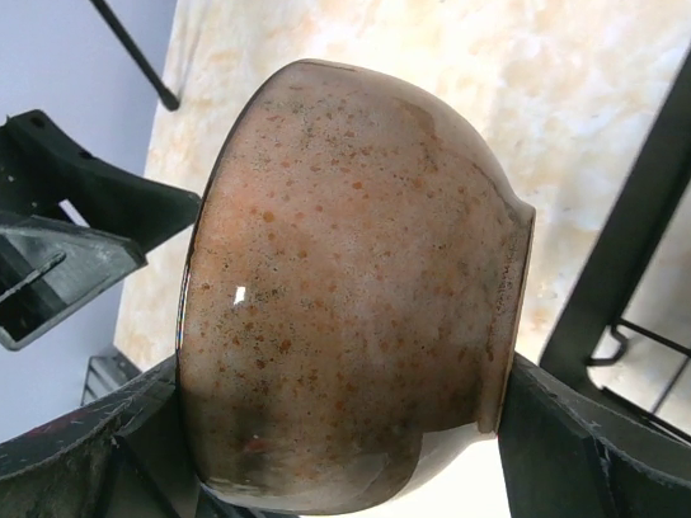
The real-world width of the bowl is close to 0.071 metres.
